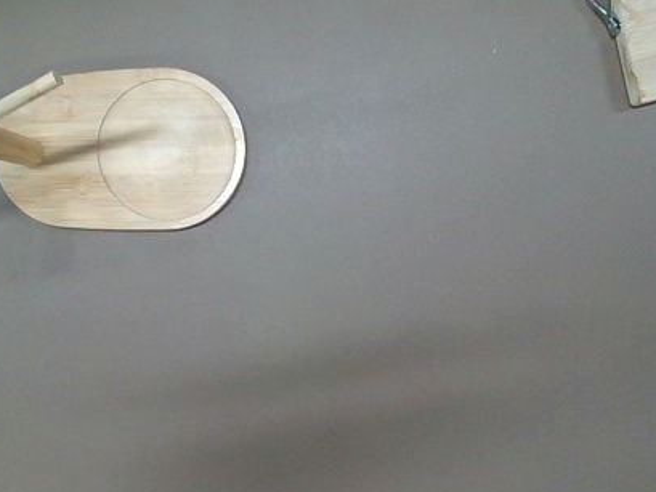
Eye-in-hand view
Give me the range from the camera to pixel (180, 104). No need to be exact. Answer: 0.53 m
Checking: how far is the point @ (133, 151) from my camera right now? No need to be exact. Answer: 0.53 m
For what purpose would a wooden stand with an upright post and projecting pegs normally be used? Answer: Hanging or holding items
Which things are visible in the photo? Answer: Wooden stand, wooden item with metal piece, grey surface
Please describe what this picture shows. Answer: The picture shows a plain grey surface with a rounded wooden base bearing an upright post and a peg at the left, and part of another wooden item with a metal piece at the upper right.
